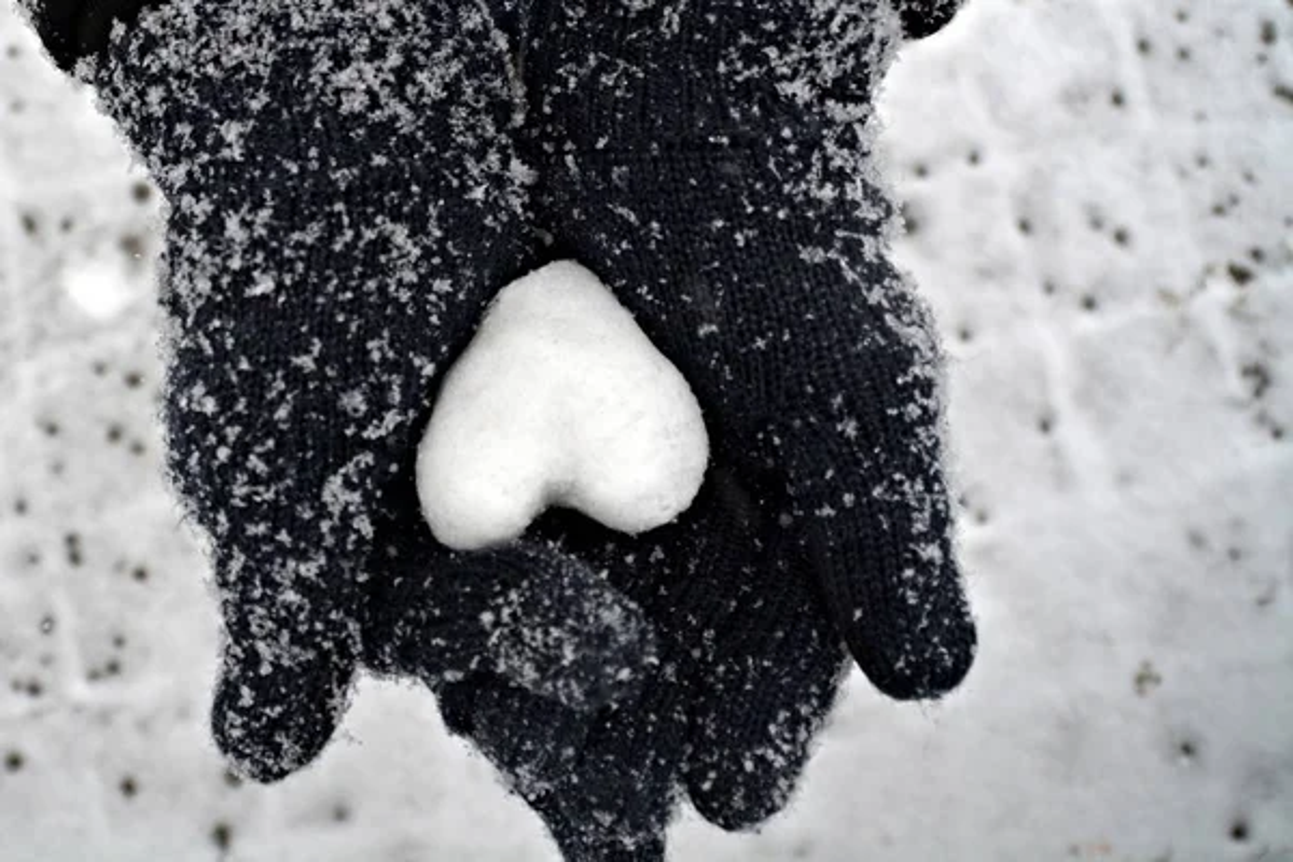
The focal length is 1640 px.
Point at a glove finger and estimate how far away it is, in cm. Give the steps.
Pixel: (882, 492)
Opposite edges: (869, 263), (908, 694)
Span in the image = √((908 − 869)² + (694 − 263)²) = 433 px
Physical span ≈ 7.1 cm
Depth = focal length × physical span / span in the image = 1640 × 7.1 / 433 = 26.9 cm
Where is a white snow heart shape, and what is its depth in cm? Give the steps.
Pixel: (559, 419)
Opposite edges: (419, 481), (673, 367)
Span in the image = √((673 − 419)² + (481 − 367)²) = 278 px
Physical span ≈ 4.6 cm
Depth = focal length × physical span / span in the image = 1640 × 4.6 / 278 = 27.1 cm
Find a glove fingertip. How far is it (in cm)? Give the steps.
Pixel: (279, 716)
Opposite edges: (218, 746), (352, 675)
Span in the image = √((352 − 218)² + (746 − 675)²) = 152 px
Physical span ≈ 2.6 cm
Depth = focal length × physical span / span in the image = 1640 × 2.6 / 152 = 28.1 cm
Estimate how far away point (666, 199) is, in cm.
28.2
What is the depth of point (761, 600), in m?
0.288
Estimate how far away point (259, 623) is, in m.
0.273
